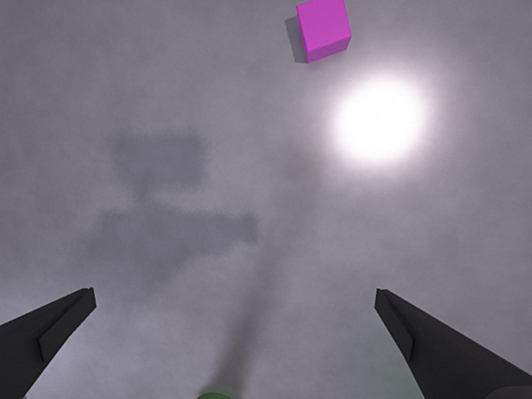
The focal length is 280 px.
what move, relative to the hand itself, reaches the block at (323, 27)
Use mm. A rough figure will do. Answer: 70 right, 156 up, 216 forward
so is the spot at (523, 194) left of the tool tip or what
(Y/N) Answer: N
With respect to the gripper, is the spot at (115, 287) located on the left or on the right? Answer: left
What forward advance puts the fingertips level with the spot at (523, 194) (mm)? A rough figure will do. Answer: 215
